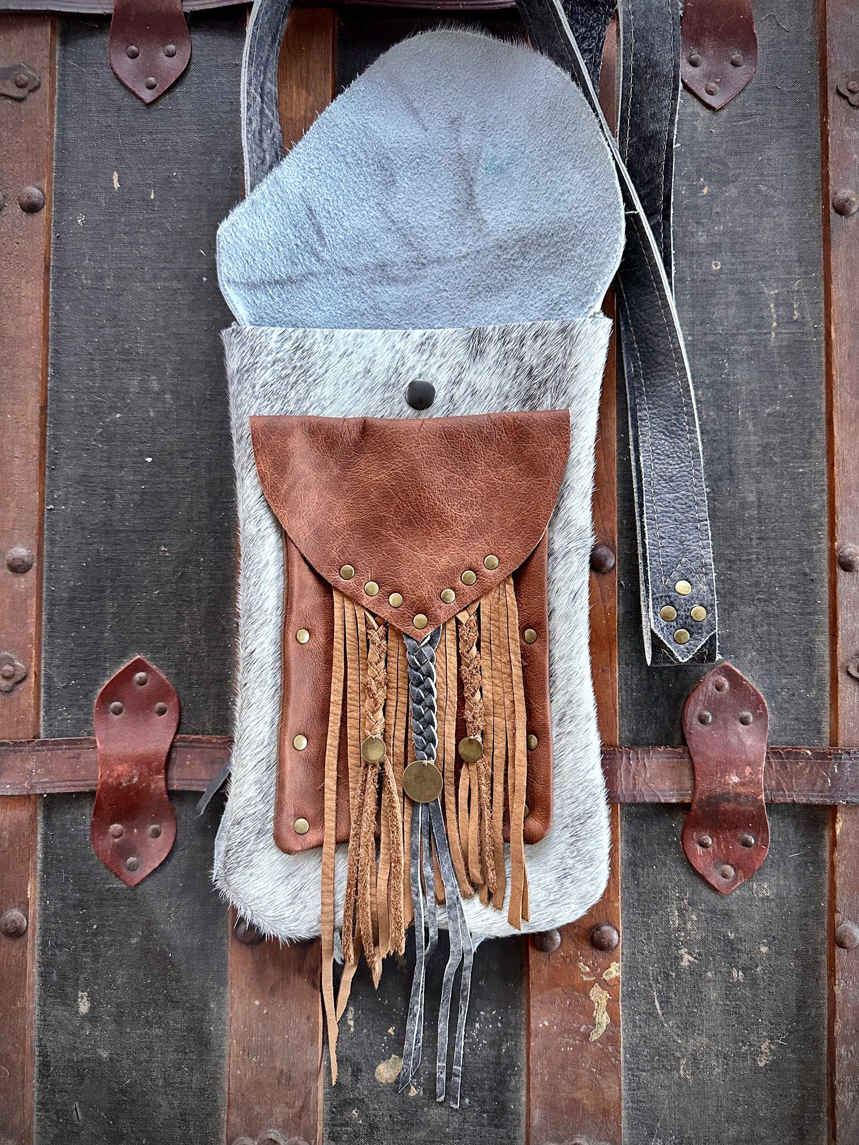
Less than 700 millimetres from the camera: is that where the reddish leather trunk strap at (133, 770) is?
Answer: yes
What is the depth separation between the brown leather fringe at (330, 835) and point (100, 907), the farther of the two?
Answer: 56 millimetres
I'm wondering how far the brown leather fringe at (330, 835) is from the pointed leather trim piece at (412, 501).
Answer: 142 millimetres
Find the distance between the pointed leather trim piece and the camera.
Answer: 381 millimetres
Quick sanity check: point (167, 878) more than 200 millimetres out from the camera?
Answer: yes
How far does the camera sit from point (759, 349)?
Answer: 433 millimetres
